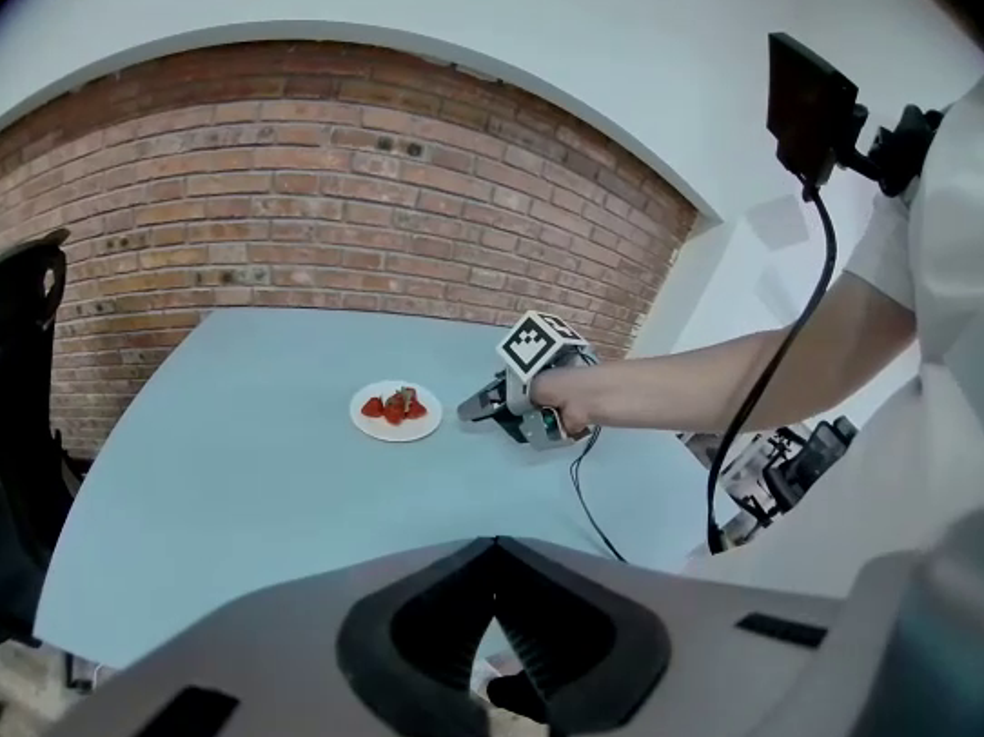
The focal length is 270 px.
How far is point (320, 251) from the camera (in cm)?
58.0
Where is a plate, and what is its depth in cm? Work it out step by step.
Location: (411, 429)
Edges: (349, 411), (442, 411)
Apparent size = 442 − 349 = 93 px
Actual size ≈ 15.5 cm
Depth = focal length × actual size / apparent size = 270 × 15.5 / 93 = 45.0 cm
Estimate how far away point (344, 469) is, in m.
0.348
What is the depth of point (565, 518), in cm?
39.6
